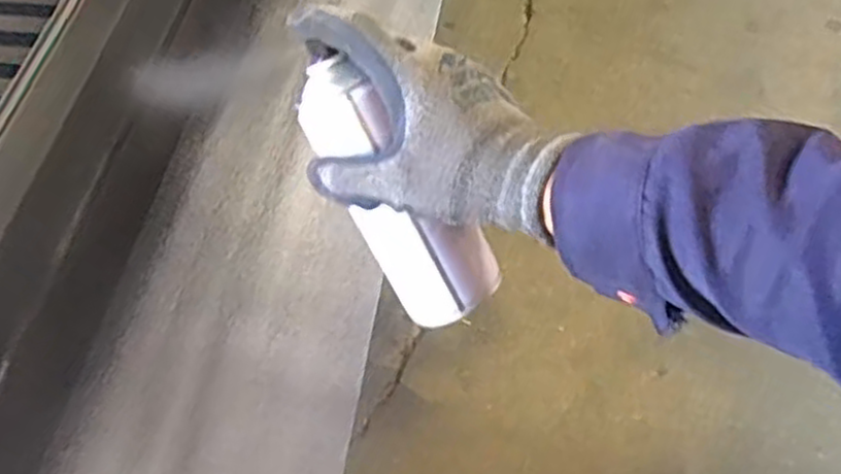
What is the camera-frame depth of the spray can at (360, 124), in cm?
46.2
